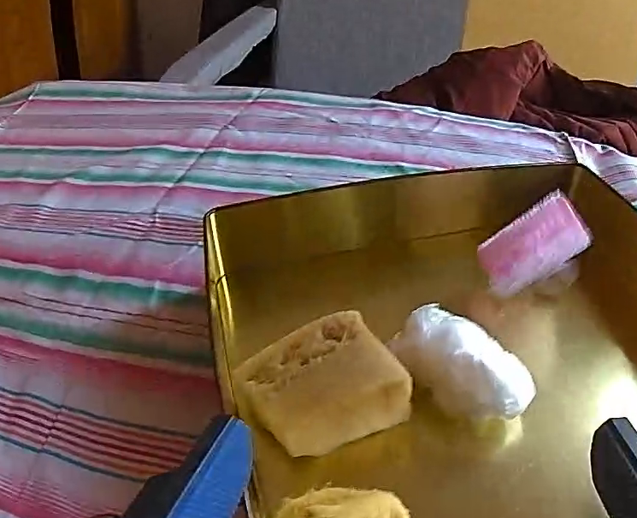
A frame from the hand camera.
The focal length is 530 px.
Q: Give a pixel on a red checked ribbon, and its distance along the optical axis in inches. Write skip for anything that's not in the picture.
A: skip
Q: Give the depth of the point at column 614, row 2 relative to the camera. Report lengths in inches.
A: 32.4
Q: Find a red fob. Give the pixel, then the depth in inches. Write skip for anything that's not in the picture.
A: skip
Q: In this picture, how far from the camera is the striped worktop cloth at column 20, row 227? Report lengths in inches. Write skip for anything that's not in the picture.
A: 15.6
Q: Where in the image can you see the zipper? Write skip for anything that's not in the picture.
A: skip
